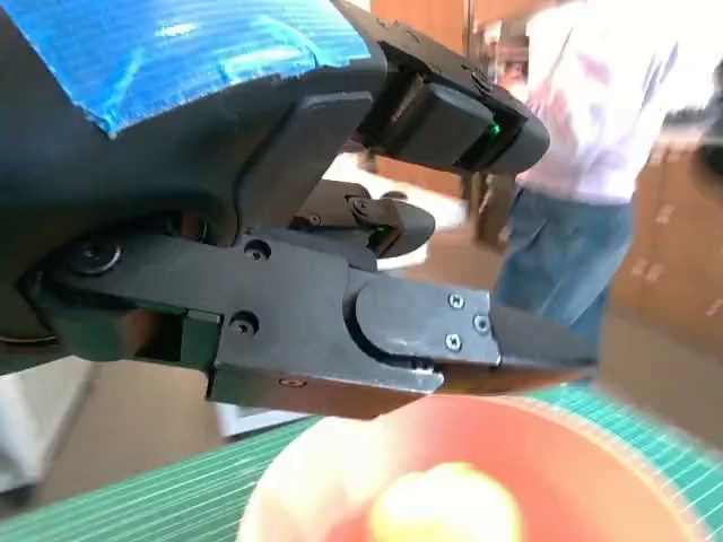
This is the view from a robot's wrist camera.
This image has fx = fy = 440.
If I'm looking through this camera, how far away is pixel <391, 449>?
Approximately 0.274 m
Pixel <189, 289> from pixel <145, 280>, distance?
Approximately 0.006 m
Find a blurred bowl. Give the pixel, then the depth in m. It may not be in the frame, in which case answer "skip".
<599, 464>, 0.237 m
